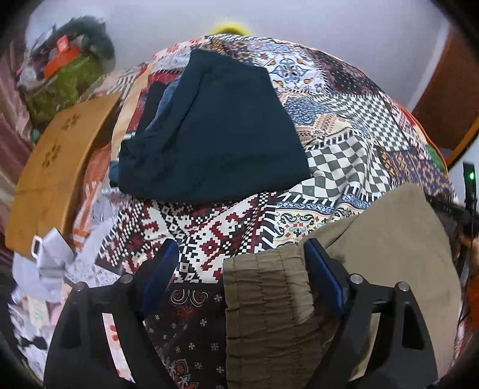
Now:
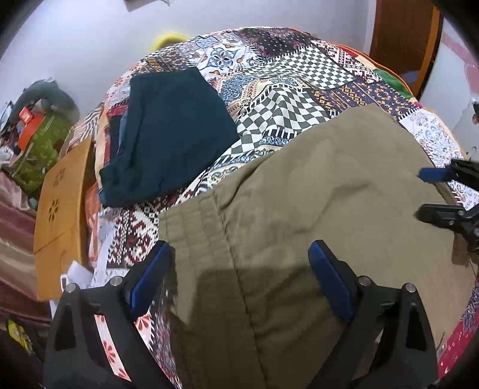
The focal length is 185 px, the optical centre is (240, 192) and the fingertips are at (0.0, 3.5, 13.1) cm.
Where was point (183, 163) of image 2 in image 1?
[230, 173]
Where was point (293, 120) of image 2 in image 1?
[367, 180]
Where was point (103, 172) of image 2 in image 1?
[128, 145]
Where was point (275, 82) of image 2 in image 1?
[354, 127]
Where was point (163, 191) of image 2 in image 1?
[194, 197]
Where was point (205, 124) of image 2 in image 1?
[270, 139]
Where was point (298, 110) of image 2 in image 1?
[370, 169]
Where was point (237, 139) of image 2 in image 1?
[308, 176]
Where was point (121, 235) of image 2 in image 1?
[125, 230]
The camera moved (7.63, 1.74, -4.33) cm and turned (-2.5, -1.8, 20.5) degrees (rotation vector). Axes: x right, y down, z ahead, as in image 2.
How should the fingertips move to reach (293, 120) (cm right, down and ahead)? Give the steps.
In image 1: (367, 180)
Lens distortion: too large to triangulate
Estimated depth ≈ 22.6 cm
Right of the camera ≈ 7.0 cm
Down from the camera ≈ -9.6 cm
Offset = (right, down, depth) − fingertips = (7.0, -9.6, 22.6) − (0.0, 3.5, 13.1) = (7.0, -13.1, 9.5) cm
Between the fingers? no
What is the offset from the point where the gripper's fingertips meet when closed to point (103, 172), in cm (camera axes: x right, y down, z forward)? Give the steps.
In image 1: (128, 145)
Lens distortion: too large to triangulate
Estimated depth ≈ 24.8 cm
Right of the camera ≈ -23.2 cm
Down from the camera ≈ -3.5 cm
Offset = (right, down, depth) − fingertips = (-23.2, -3.5, 24.8) − (0.0, 3.5, 13.1) = (-23.2, -7.0, 11.7) cm
Between the fingers? no
